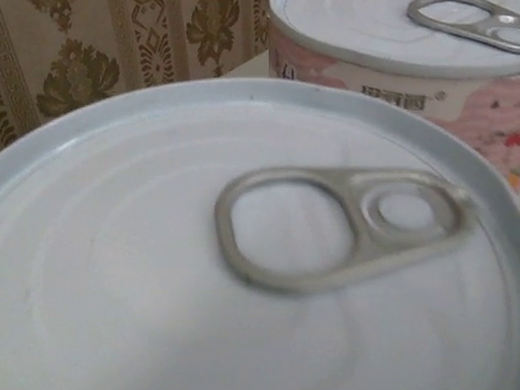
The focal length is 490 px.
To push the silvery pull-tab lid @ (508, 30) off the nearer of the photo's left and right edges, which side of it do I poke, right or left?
left

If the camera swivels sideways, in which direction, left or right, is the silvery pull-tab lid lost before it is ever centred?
left

